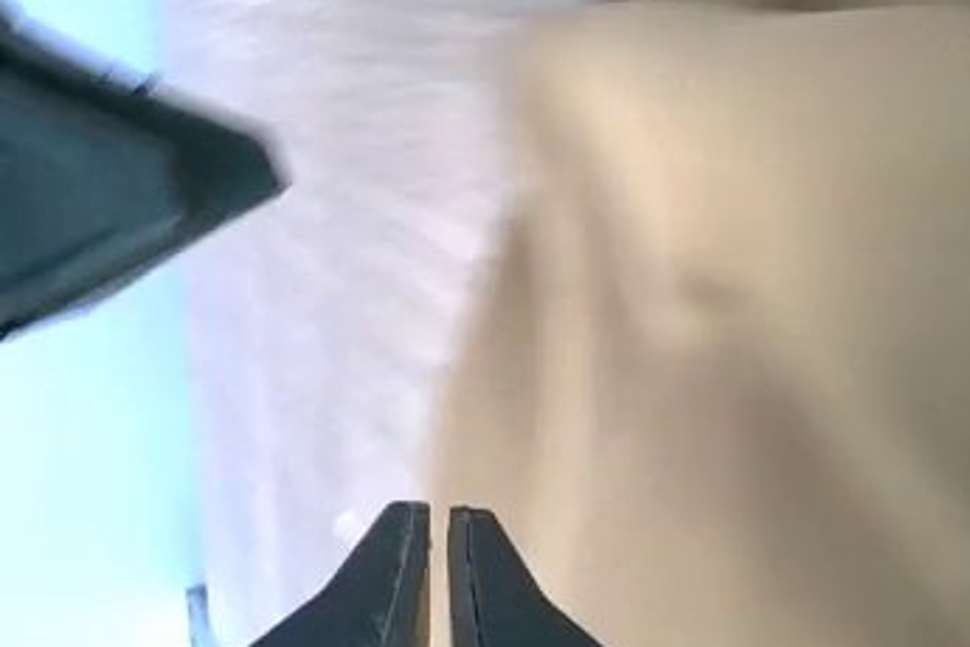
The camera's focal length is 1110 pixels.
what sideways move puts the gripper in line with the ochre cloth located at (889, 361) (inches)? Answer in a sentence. The lateral offset of the ochre cloth located at (889, 361) from the gripper fingertips is 2.6 in right.
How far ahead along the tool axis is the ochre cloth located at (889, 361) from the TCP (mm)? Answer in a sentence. The ochre cloth located at (889, 361) lies ahead of the gripper tips, along the gripper axis, by 21 mm.
